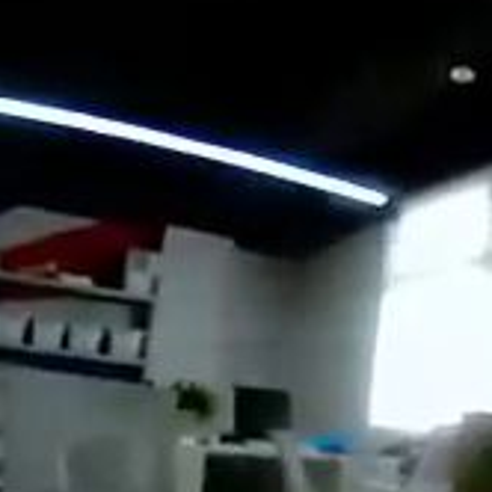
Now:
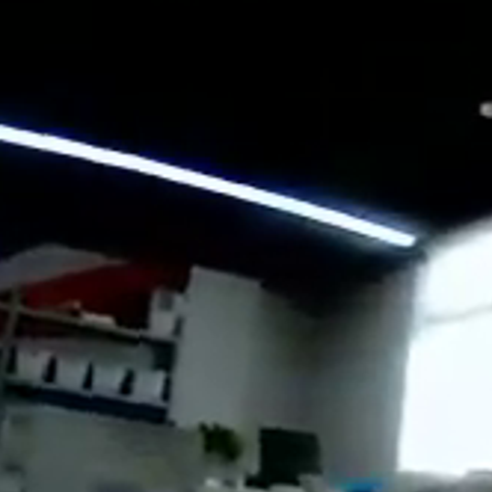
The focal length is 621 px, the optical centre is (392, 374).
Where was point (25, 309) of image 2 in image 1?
[3, 273]
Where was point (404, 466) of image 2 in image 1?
[374, 422]
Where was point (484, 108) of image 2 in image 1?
[455, 73]
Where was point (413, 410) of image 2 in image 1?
[382, 366]
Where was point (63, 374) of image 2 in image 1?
[41, 336]
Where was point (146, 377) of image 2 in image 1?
[123, 336]
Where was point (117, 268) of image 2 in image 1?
[93, 229]
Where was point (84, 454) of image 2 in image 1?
[63, 416]
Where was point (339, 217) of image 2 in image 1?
[314, 178]
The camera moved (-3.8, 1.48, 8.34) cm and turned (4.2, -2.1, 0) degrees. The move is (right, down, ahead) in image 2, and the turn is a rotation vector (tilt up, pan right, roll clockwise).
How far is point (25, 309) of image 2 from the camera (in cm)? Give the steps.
In image 1: (3, 273)
Lens distortion: too large to triangulate
Estimated depth ≈ 422.3 cm
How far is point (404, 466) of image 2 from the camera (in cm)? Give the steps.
In image 1: (374, 422)
Lens distortion: small
Without the rotation = (374, 422) rotated by (-4.2, 2.1, 0) degrees = (397, 468)
Parallax in x = 397 - 404 = -7 px, too small to triangulate
Estimated depth ≈ 442.0 cm
